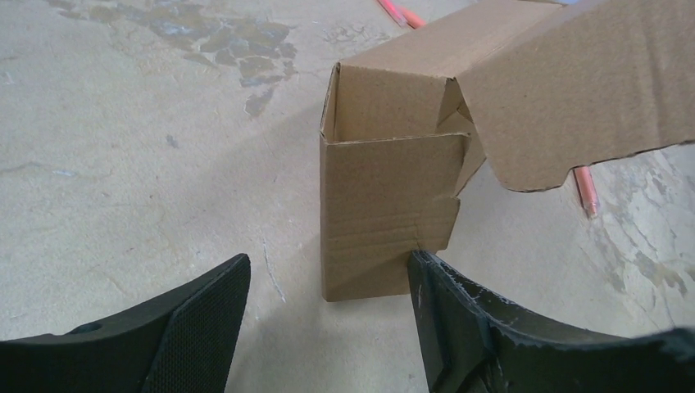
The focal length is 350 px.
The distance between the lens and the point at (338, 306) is 18.3 centimetres.
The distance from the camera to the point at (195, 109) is 22.3 centimetres.
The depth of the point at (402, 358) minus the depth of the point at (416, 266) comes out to 4.6 centimetres.
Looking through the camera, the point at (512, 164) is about 8.8 centimetres away.
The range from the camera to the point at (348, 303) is 18.6 centimetres.
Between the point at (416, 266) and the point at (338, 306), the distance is 6.6 centimetres.
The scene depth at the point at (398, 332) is 18.6 centimetres.
